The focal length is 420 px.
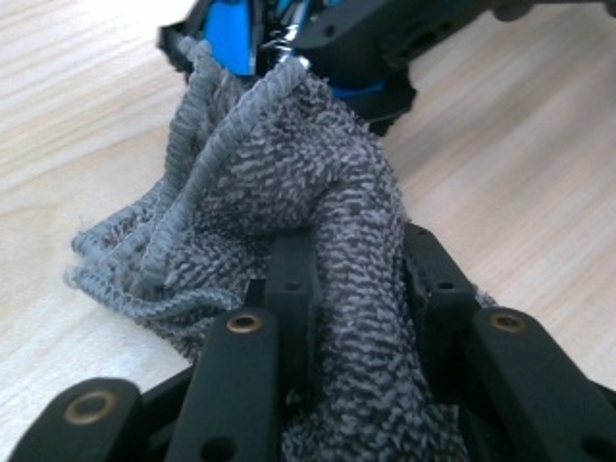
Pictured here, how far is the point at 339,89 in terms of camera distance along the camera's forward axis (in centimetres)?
10.8

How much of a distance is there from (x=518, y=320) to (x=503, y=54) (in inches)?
5.35

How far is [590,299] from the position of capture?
5.14 inches

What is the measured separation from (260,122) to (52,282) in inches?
3.20

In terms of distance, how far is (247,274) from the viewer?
82 millimetres

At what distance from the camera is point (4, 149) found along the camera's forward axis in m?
0.13

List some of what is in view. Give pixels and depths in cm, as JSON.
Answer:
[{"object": "grey knitted cloth", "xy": [287, 203], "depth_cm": 7.8}]

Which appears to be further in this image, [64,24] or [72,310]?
[64,24]

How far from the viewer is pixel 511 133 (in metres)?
0.15

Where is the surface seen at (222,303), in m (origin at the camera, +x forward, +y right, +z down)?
(0.080, -0.016, 0.014)

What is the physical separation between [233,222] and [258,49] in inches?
2.42

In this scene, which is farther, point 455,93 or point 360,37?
point 455,93

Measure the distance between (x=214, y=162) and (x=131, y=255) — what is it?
0.03m

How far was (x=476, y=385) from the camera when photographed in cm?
6.3

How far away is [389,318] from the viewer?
0.07 meters

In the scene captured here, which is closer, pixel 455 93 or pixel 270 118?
pixel 270 118

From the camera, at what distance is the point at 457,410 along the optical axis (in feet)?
0.23

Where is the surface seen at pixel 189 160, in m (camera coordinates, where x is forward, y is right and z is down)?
(0.082, -0.023, -0.014)
